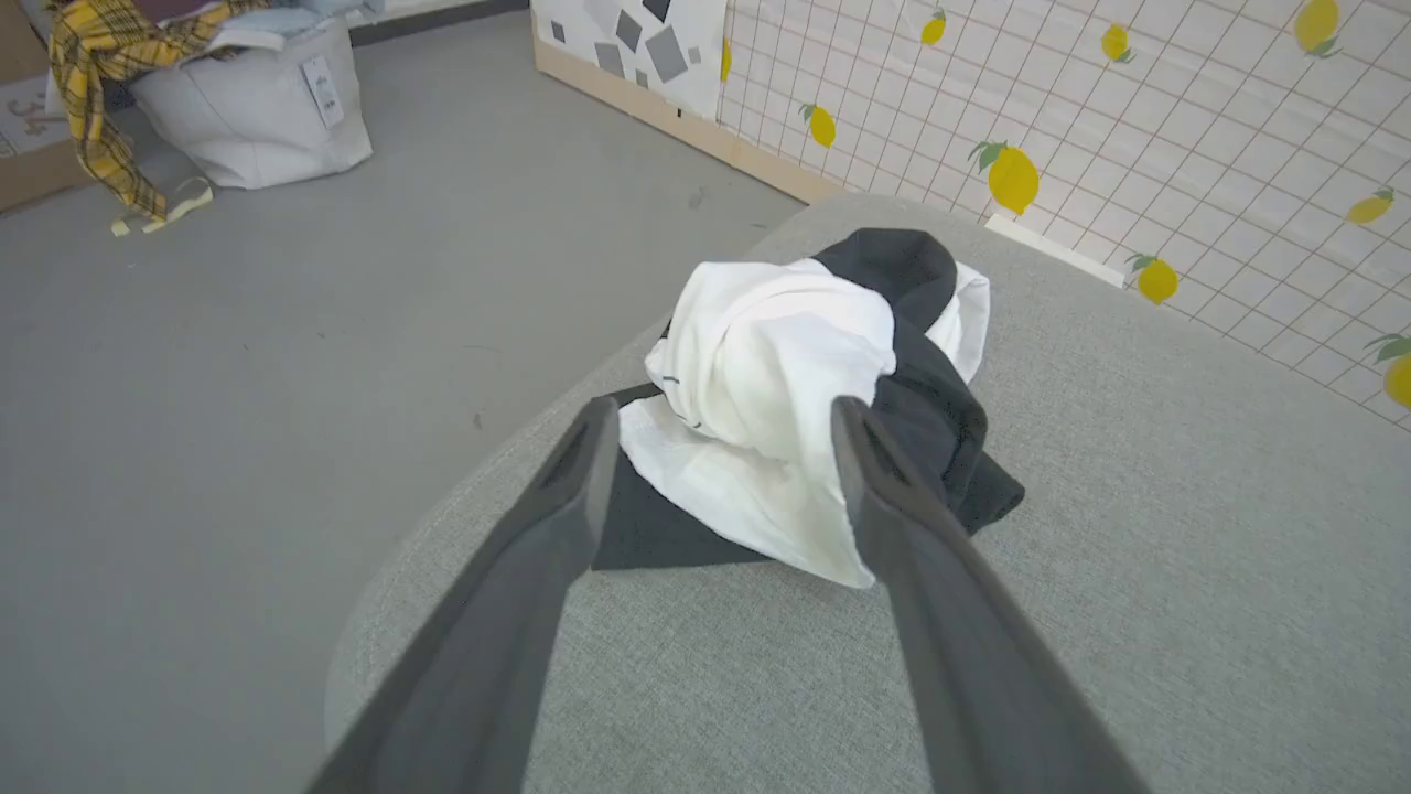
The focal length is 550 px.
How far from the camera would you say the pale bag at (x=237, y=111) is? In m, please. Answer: 0.875
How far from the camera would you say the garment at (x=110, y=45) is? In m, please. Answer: 0.717
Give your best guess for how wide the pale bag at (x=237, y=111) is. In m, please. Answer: 0.325
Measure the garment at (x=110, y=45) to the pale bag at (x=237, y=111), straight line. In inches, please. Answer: 6.8
